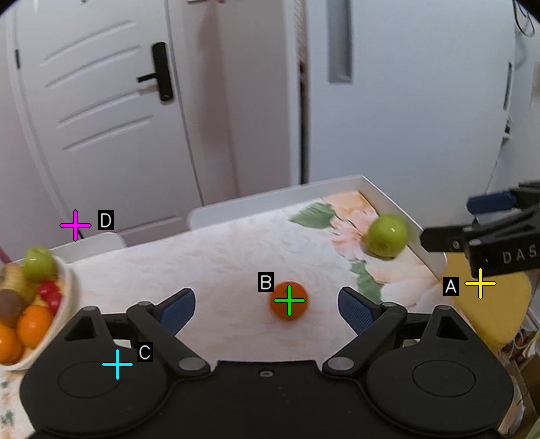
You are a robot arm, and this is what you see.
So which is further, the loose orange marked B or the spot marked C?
the loose orange marked B
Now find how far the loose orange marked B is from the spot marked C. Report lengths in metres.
0.186 m
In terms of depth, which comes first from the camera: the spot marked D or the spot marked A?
the spot marked A
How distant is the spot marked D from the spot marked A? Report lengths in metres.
1.589 m
